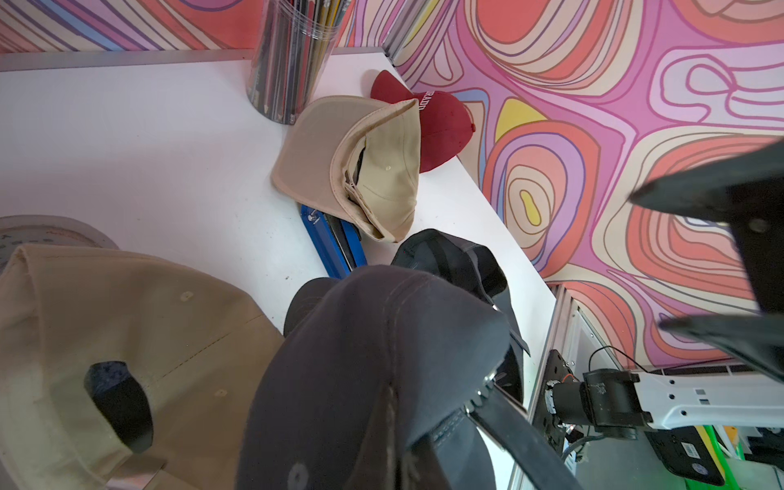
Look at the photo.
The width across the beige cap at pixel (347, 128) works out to 22.1 cm.
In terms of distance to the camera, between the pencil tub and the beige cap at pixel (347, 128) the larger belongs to the beige cap.
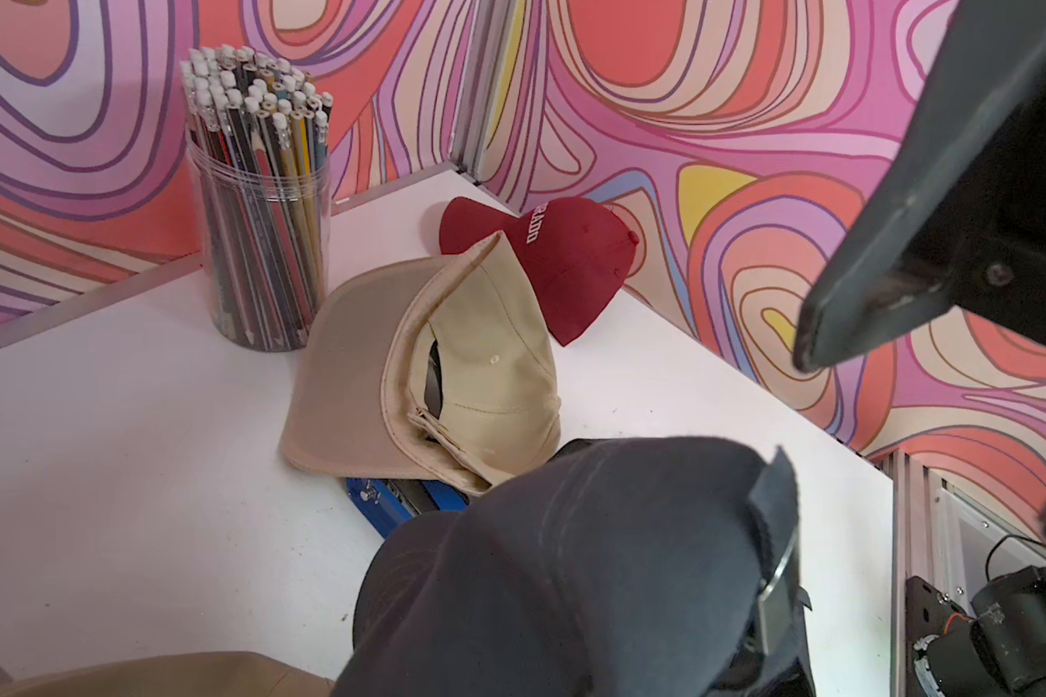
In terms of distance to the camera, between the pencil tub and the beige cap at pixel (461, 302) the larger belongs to the beige cap.
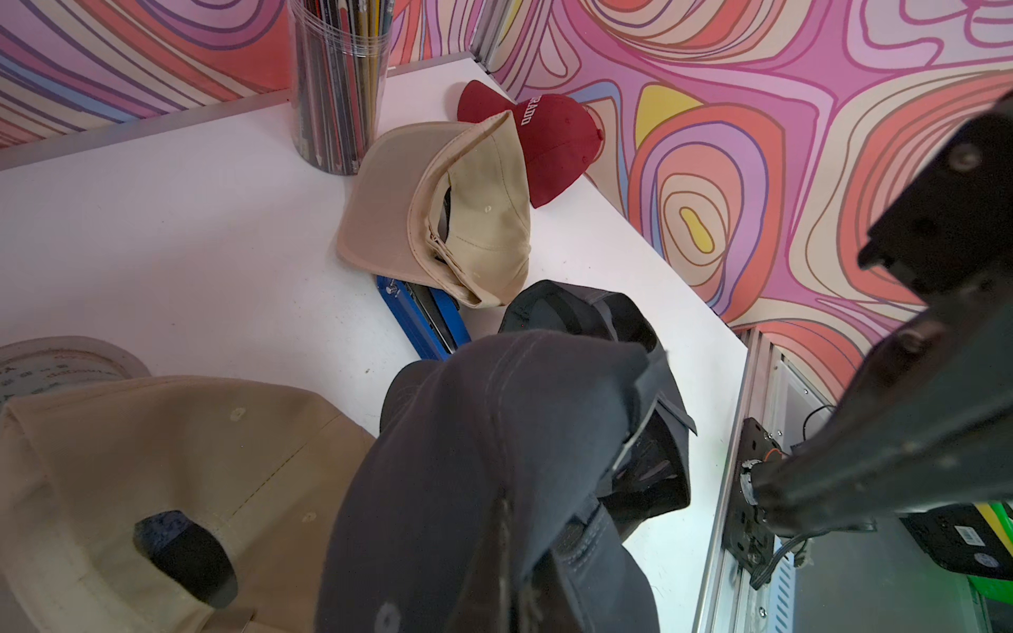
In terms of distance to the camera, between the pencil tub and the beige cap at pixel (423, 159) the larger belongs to the beige cap.
